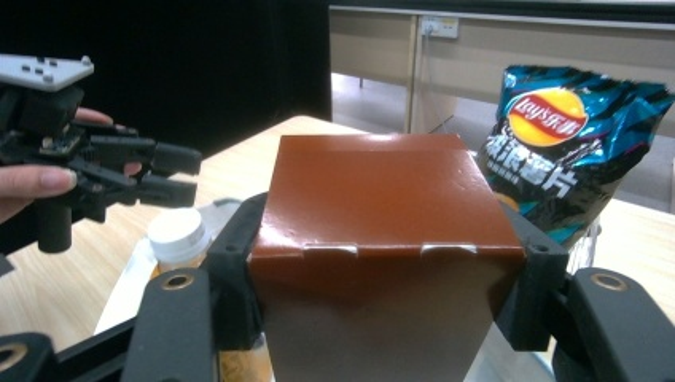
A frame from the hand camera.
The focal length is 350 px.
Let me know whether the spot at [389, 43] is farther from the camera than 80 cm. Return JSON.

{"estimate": true}

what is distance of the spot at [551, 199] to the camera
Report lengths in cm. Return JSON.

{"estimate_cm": 29.0}

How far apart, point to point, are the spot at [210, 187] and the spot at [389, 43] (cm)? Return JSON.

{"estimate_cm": 141.5}

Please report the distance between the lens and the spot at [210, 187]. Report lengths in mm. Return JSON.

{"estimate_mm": 531}

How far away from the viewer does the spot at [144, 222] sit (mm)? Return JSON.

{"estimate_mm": 467}

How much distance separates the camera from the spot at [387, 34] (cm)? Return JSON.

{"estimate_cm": 165.0}

